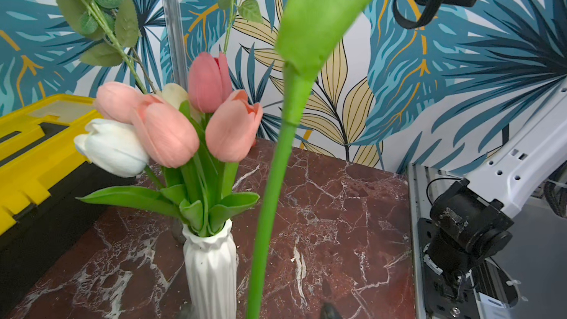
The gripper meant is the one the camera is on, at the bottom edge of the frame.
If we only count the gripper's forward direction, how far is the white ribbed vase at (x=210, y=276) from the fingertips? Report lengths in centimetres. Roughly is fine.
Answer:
14
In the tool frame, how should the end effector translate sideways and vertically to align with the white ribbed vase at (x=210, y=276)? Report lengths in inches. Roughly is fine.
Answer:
2 to the left, 6 down
